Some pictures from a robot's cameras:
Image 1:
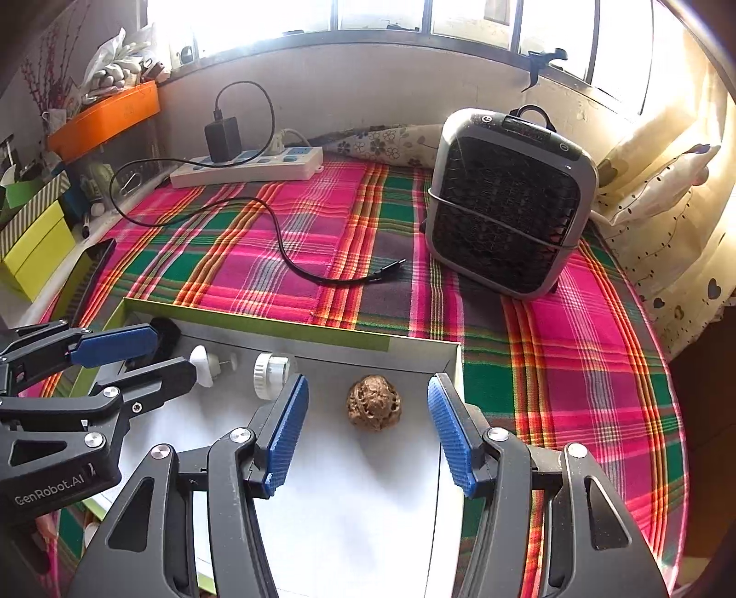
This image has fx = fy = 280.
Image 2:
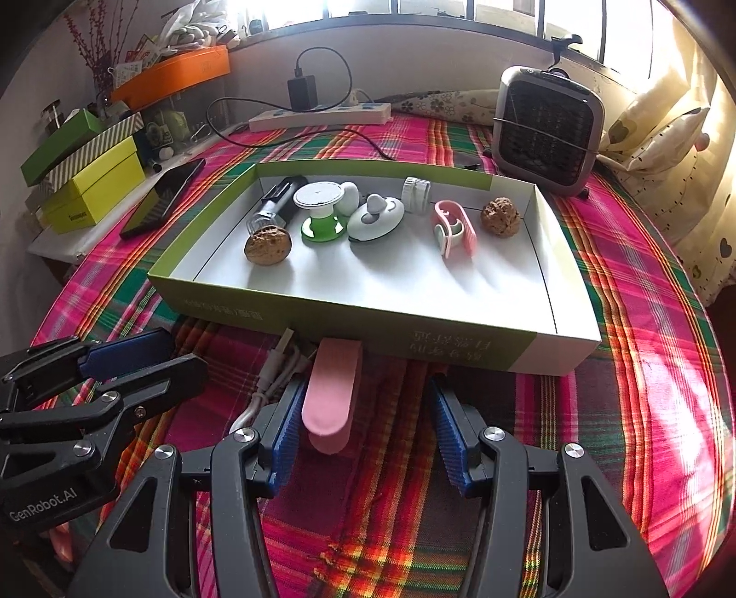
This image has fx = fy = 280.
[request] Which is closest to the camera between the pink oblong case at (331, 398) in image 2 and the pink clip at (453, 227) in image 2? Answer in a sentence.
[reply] Between the pink oblong case at (331, 398) in image 2 and the pink clip at (453, 227) in image 2, the lens is nearest to the pink oblong case.
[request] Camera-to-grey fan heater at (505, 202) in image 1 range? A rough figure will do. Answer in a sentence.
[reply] Seen from the camera, the grey fan heater at (505, 202) in image 1 lies at a depth of 16 centimeters.
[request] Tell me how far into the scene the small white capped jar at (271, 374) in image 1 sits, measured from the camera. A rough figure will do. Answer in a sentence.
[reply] The depth of the small white capped jar at (271, 374) in image 1 is 14 centimeters.
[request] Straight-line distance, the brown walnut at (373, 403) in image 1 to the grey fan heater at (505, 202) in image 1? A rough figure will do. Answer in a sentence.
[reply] Taking depth into account, the brown walnut at (373, 403) in image 1 and the grey fan heater at (505, 202) in image 1 are 15 centimeters apart.
